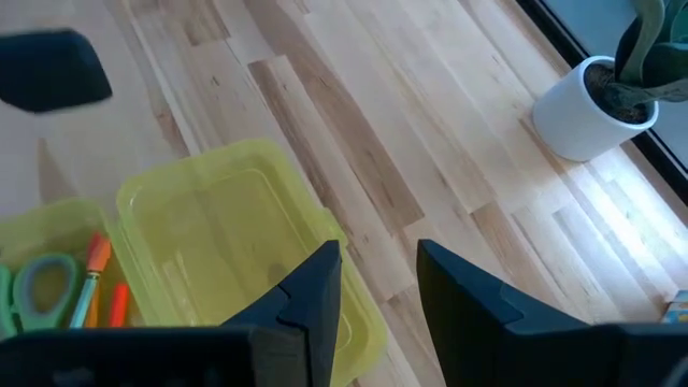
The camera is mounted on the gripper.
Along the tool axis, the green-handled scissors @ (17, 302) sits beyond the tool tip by 108mm.
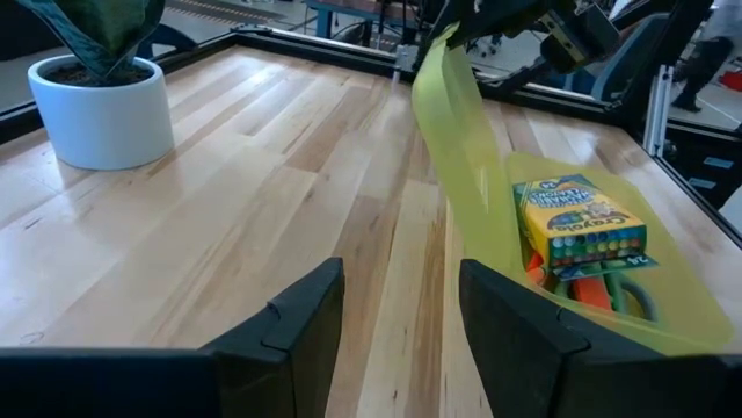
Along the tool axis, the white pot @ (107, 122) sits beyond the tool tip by 214mm.
